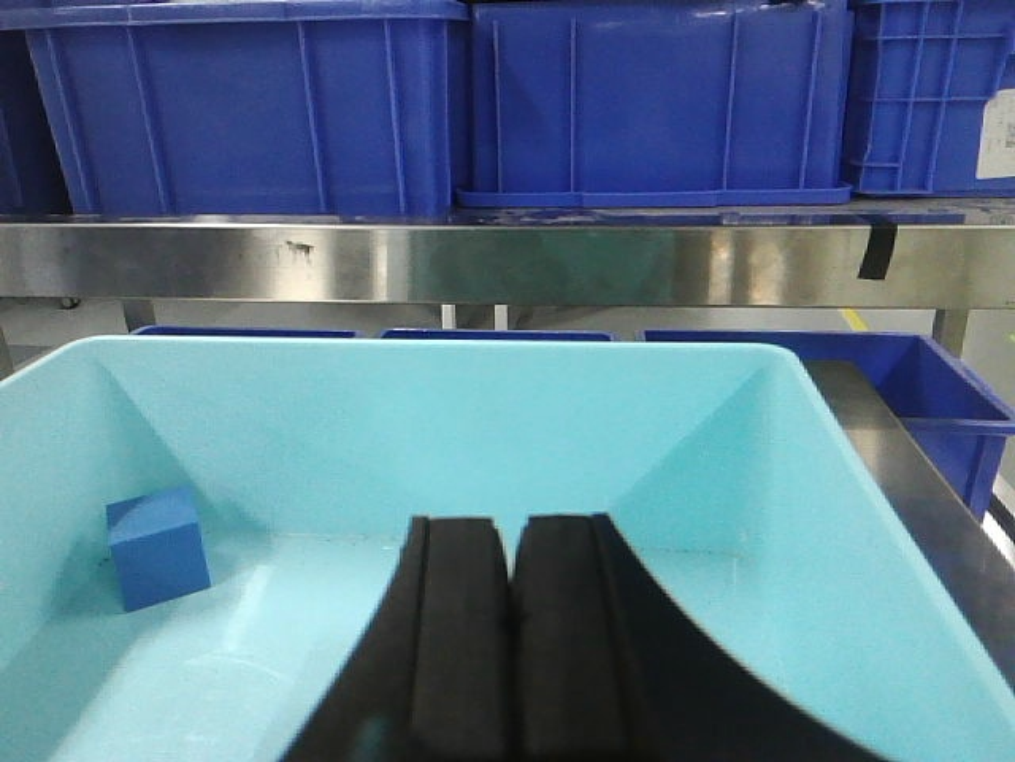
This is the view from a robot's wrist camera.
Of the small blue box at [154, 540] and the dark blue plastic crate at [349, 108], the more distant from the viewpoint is the dark blue plastic crate.
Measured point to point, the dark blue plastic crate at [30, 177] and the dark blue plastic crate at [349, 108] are 30.2 centimeters apart.
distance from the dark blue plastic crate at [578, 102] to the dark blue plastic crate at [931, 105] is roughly 30.4 centimeters
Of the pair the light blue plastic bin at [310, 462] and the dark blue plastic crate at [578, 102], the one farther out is the dark blue plastic crate.
